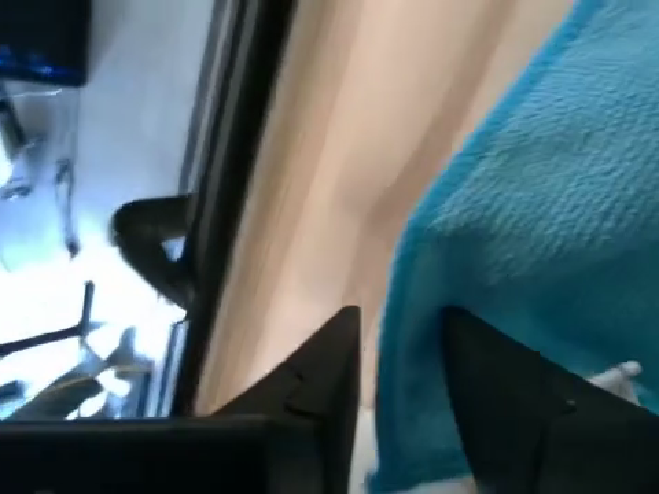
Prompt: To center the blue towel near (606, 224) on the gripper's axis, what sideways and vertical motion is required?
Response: 4.6 cm to the right; 2.6 cm up

